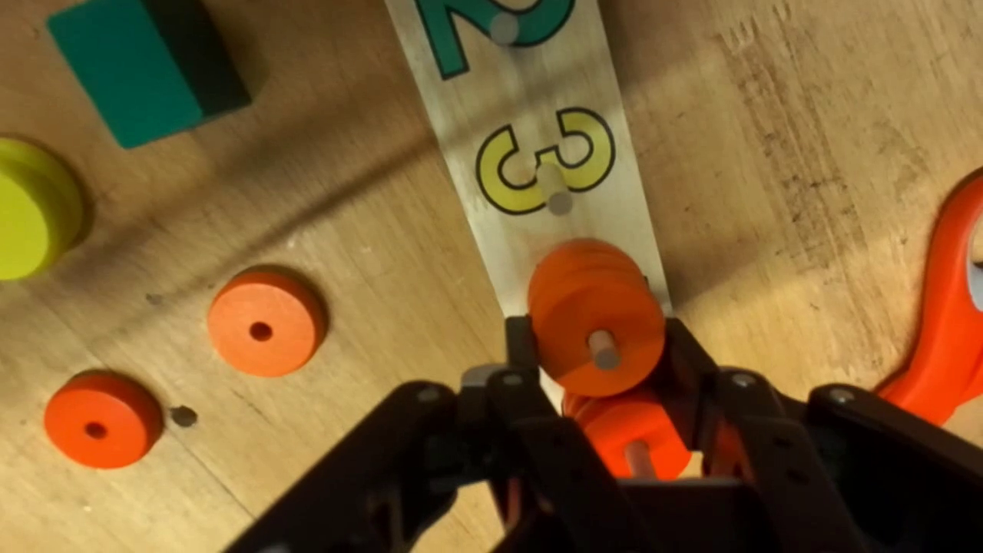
The physical width of the round orange block at x=104, y=421 comes out to 3.6 centimeters.
In this photo, of the round orange block at x=104, y=421 and the yellow disc at x=39, y=190, the one closer to the camera is the yellow disc.
The actual distance between the wooden board at x=520, y=98 and the round orange block at x=104, y=421 is close to 18.1 centimeters.
The camera is separated from the wooden board at x=520, y=98 by 16.5 centimeters.
